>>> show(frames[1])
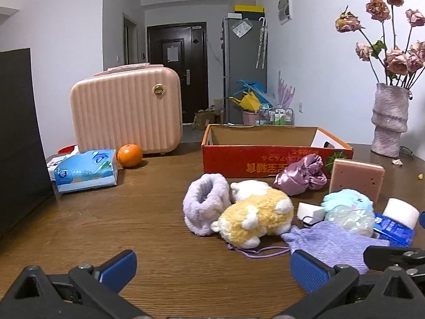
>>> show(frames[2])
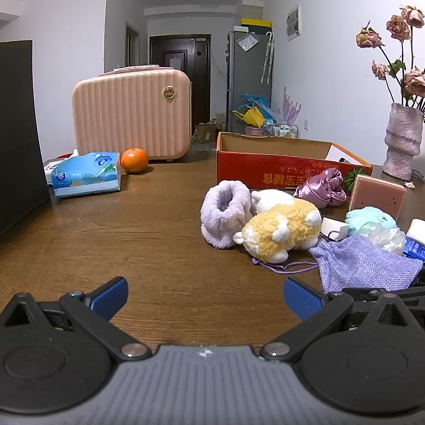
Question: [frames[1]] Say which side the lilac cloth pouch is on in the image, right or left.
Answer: right

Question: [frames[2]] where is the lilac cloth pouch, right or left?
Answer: right

